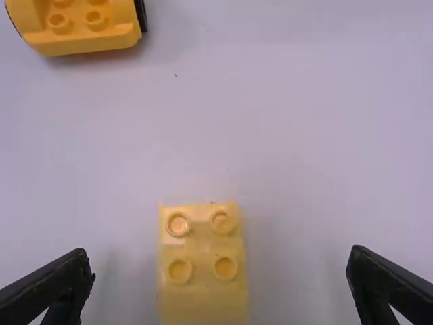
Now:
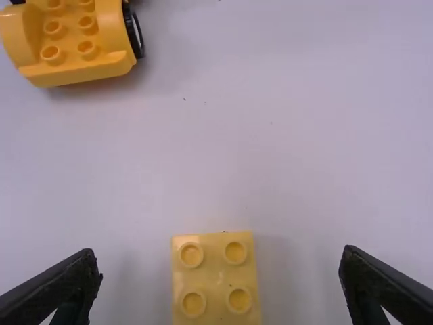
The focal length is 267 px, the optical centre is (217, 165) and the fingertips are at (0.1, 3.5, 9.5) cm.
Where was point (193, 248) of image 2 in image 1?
[180, 217]
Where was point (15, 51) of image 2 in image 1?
[19, 16]
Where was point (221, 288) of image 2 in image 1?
[208, 256]
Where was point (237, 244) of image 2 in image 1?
[224, 214]
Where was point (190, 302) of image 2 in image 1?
[176, 270]
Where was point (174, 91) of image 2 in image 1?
[172, 65]
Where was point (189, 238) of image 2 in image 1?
[176, 208]
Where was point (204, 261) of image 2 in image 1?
[191, 229]
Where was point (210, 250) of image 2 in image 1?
[197, 219]
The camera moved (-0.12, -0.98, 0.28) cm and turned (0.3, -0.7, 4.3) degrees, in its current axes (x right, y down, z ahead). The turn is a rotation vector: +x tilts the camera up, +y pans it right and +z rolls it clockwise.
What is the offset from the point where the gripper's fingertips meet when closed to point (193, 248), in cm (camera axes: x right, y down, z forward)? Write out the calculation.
Same point in image 1: (180, 217)
Lens distortion: small
With the camera's turn undone = (180, 217) rotated by (-0.3, 0.7, -4.3) degrees = (187, 221)
Disparity in y = 221 − 248 = -27 px
Pixels from centre = 221 − 165 = 56 px
Depth = (focal length × move down − pixels from centre × move ahead) ÷ disparity = (267 × (-0.98) − 56 × 0.28) ÷ (-27) = (-261.66 − 15.68) ÷ (-27) = -277.34 ÷ (-27) = 10.3 cm
Right of the camera = (x − centre x) × depth ÷ focal length = (193 − 217) × 10.3 ÷ 267 = -0.9 cm
Down from the camera = (y − centre y) × depth ÷ focal length = (248 − 165) × 10.3 ÷ 267 = 3.2 cm
From the fingertips = (right, down, depth) − fingertips = (-0.9, 3.2, 10.3) − (0.1, 3.5, 9.5) = (-1.0, -0.3, 0.8) cm
Would the fingertips close on that exact spot? maybe
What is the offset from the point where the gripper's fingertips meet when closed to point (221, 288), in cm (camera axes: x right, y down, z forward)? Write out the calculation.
Same point in image 1: (208, 256)
Lens distortion: small
With the camera's turn undone = (208, 256) rotated by (-0.3, 0.7, -4.3) degrees = (218, 258)
Disparity in y = 258 − 288 = -30 px
Pixels from centre = 258 − 165 = 93 px
Depth = (focal length × move down − pixels from centre × move ahead) ÷ disparity = (267 × (-0.98) − 93 × 0.28) ÷ (-30) = (-261.66 − 26.04) ÷ (-30) = -287.7 ÷ (-30) = 9.6 cm
Right of the camera = (x − centre x) × depth ÷ focal length = (221 − 217) × 9.6 ÷ 267 = 0.1 cm
Down from the camera = (y − centre y) × depth ÷ focal length = (288 − 165) × 9.6 ÷ 267 = 4.4 cm
From the fingertips = (right, down, depth) − fingertips = (0.1, 4.4, 9.6) − (0.1, 3.5, 9.5) = (0.0, 0.9, 0.1) cm
Would the fingertips close on that exact spot? yes
